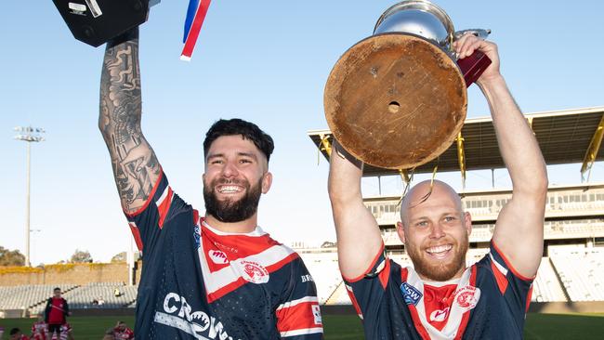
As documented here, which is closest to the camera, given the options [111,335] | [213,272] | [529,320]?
[213,272]

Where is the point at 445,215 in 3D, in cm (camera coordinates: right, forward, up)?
(74, 334, -23)

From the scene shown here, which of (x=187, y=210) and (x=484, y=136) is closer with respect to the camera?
(x=187, y=210)

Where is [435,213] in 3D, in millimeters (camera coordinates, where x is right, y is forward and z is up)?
(691, 3342, -224)

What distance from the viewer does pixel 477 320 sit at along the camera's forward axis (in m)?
3.18

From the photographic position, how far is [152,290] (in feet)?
10.3

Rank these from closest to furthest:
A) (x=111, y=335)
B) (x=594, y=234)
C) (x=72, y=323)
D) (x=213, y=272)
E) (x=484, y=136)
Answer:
1. (x=213, y=272)
2. (x=111, y=335)
3. (x=72, y=323)
4. (x=484, y=136)
5. (x=594, y=234)

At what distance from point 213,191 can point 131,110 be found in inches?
24.8

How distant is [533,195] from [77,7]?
2321mm

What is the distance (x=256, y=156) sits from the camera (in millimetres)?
3471

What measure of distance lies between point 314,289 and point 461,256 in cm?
77

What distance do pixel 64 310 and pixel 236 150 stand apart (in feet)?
49.1

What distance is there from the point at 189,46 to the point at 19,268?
50.7m

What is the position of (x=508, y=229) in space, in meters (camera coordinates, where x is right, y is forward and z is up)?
(1.06, 3.29, -0.31)

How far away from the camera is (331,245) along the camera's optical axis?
2066 inches

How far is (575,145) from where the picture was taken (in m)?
37.0

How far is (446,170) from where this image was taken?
138 feet

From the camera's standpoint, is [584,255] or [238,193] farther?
[584,255]

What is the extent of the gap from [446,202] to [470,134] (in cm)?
3189

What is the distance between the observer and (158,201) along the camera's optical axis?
339 cm

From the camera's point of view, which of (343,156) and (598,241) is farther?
(598,241)

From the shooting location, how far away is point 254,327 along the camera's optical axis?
309 cm

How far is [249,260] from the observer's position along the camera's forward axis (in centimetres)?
330
